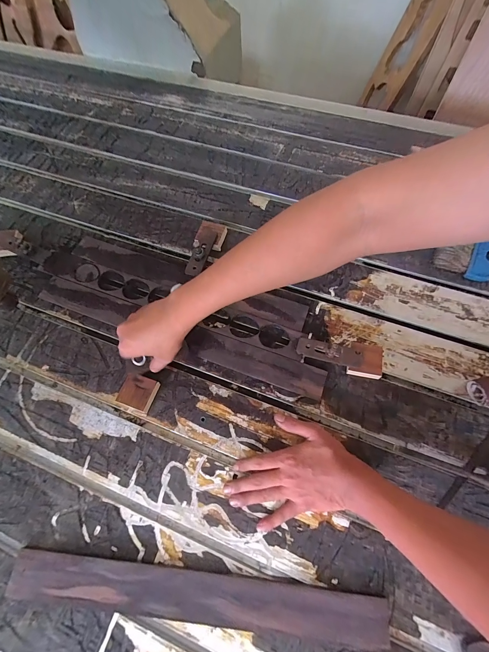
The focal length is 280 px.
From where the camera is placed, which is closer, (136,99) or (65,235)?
(65,235)

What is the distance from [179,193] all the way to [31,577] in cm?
66.4

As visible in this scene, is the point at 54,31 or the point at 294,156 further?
the point at 54,31

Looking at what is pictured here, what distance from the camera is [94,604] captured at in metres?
0.343

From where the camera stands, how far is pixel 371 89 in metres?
1.168

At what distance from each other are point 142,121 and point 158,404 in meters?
0.698

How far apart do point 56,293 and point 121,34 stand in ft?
2.537

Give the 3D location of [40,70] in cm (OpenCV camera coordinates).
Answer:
(-58.5, -73.3, 81.1)

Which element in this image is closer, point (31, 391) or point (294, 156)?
point (31, 391)

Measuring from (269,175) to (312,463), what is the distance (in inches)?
22.23

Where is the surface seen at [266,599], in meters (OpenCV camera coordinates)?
(0.026, 0.324, 0.335)

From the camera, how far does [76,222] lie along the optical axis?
590 millimetres

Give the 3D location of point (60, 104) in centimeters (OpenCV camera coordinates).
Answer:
(-48.7, -58.8, 74.9)

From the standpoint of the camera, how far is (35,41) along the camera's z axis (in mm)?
1344

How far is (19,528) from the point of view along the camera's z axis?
383 mm

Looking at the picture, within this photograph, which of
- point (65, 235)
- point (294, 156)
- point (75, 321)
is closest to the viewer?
point (75, 321)

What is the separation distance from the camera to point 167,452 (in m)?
0.414

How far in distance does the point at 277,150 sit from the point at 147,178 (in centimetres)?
30.1

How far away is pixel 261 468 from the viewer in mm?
378

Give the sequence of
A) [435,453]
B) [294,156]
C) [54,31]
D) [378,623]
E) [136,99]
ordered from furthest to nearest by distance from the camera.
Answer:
[54,31], [136,99], [294,156], [435,453], [378,623]

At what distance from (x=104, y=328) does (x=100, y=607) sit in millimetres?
377

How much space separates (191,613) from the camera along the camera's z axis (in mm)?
336

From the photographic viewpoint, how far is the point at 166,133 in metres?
0.688
